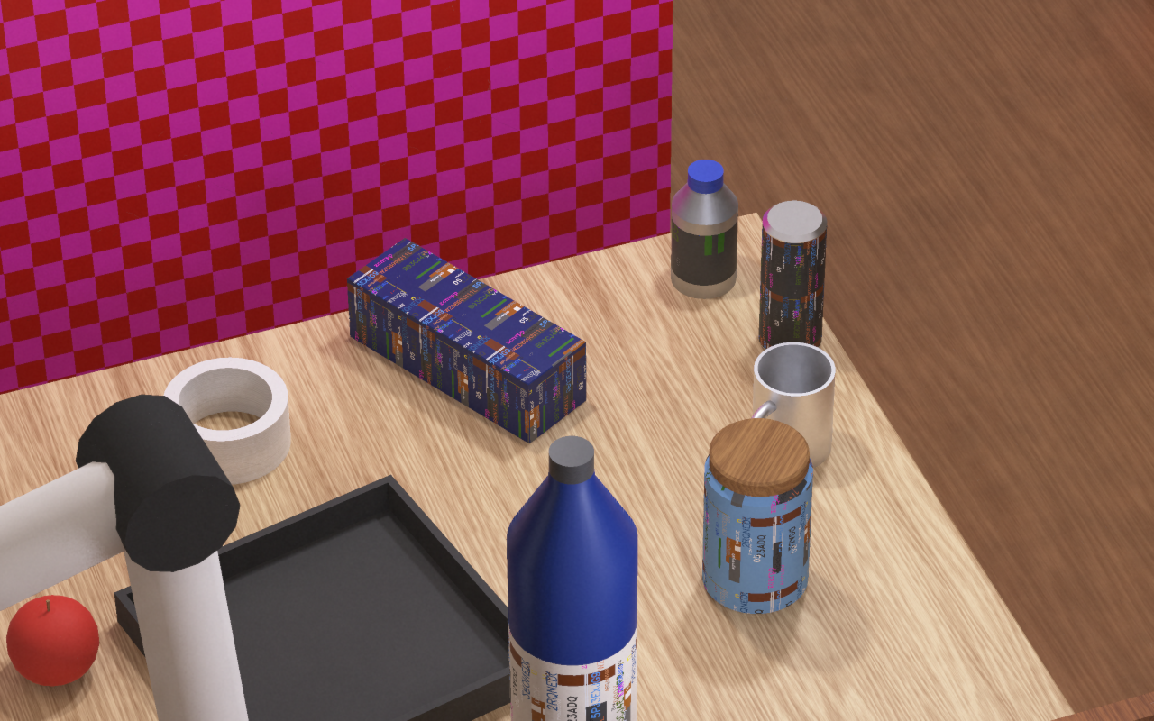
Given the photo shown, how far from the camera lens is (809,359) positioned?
328.6 cm

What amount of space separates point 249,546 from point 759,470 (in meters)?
0.414

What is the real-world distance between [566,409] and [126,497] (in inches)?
33.45

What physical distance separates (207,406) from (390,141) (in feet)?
1.352

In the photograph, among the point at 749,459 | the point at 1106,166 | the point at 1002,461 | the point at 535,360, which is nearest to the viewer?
the point at 749,459

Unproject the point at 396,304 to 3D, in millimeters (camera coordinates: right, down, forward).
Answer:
(-149, -46, 3346)

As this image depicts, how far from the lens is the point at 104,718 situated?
308.6cm

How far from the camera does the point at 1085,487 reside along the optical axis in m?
4.187

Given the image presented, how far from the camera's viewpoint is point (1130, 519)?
4.151 meters

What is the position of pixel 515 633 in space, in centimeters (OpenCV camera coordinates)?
(-4.2, 18.5, 275.0)

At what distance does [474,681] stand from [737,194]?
5.007ft

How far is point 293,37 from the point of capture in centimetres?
353.3

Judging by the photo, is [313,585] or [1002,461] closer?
[313,585]

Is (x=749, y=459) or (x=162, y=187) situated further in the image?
(x=162, y=187)

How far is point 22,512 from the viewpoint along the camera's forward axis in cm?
253.8

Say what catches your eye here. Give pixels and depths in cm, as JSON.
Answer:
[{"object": "box", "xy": [467, 340], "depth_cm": 331.2}, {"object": "jar", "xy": [756, 515], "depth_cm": 308.9}]

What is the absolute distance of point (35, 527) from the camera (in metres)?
2.532

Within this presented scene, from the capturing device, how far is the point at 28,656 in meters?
3.073
